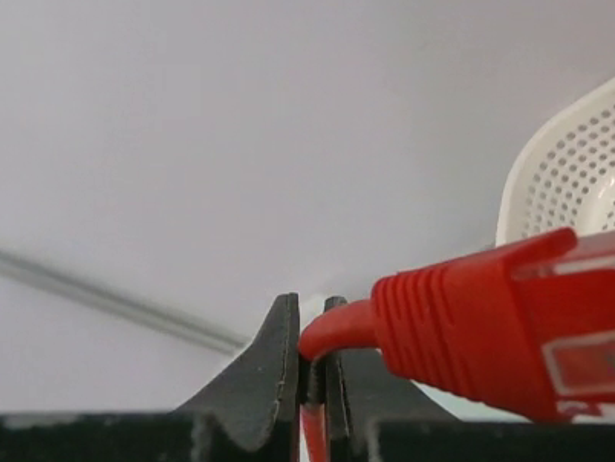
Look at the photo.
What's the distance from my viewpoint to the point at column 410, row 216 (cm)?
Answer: 66.2 cm
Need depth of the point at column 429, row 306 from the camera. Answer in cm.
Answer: 7.3 cm
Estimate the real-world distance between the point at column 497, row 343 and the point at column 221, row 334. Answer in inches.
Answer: 37.8 in
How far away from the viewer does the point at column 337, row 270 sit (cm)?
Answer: 77.9 cm
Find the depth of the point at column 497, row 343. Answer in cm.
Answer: 6.4 cm
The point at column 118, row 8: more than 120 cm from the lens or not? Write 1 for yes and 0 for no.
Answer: 0
